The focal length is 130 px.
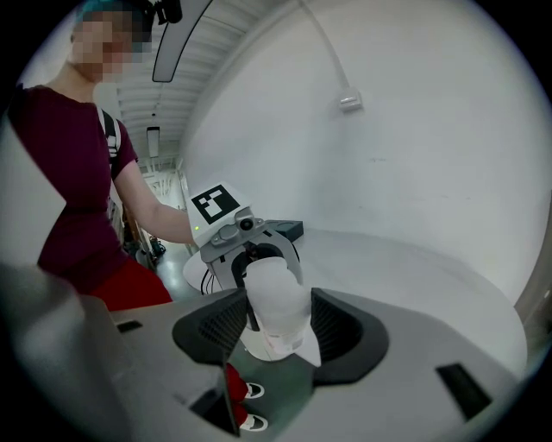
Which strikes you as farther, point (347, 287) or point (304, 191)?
point (304, 191)

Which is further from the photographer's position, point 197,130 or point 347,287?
point 197,130

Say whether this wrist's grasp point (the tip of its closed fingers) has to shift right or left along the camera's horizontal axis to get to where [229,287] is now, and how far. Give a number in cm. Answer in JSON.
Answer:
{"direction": "left", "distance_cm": 4.9}

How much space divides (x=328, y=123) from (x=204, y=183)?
169.3cm

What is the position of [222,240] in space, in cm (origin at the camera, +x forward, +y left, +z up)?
(16.4, 7.3, -2.4)

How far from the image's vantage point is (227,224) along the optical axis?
6.78 inches

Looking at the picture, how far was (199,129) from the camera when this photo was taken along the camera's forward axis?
138.2 centimetres

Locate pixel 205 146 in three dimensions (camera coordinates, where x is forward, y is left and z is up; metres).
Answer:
(1.356, 0.892, 0.934)

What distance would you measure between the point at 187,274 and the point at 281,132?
2.796 ft

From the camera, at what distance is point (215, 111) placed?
1042 millimetres

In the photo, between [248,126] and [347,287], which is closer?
[347,287]

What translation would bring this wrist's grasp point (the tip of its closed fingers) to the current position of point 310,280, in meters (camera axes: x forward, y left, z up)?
(0.225, -0.096, -0.107)

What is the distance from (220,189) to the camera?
182 millimetres

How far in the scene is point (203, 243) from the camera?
0.161 m

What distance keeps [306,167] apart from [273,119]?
37.3 centimetres

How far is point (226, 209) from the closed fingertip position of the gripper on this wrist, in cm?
11.2

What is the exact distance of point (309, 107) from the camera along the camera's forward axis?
1.650 feet

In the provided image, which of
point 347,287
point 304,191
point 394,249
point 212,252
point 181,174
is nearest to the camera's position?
point 212,252

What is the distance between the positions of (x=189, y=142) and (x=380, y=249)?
2.769 metres

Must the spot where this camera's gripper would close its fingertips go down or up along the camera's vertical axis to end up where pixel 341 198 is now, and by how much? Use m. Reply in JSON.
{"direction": "up", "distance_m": 0.157}

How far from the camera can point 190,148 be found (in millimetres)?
1797

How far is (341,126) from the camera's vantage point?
0.447m

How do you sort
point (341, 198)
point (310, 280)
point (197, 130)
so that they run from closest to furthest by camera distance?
point (310, 280)
point (341, 198)
point (197, 130)

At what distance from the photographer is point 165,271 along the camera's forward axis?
2245 millimetres

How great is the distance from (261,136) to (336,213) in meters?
0.659

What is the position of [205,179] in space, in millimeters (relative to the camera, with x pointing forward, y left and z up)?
(1564, 964, 573)

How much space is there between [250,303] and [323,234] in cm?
56.2
